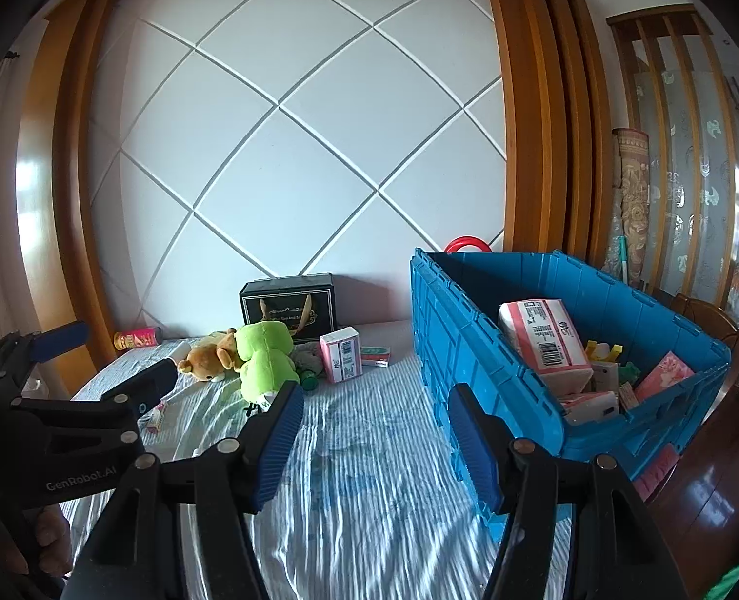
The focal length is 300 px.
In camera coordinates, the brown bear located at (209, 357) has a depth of 0.671 metres.
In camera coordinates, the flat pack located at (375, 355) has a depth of 0.796 metres.
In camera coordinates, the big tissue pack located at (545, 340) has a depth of 0.285 metres.
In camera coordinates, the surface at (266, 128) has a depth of 0.769 metres.
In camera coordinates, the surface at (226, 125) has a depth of 0.740 metres.
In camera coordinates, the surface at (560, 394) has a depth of 0.256 metres.
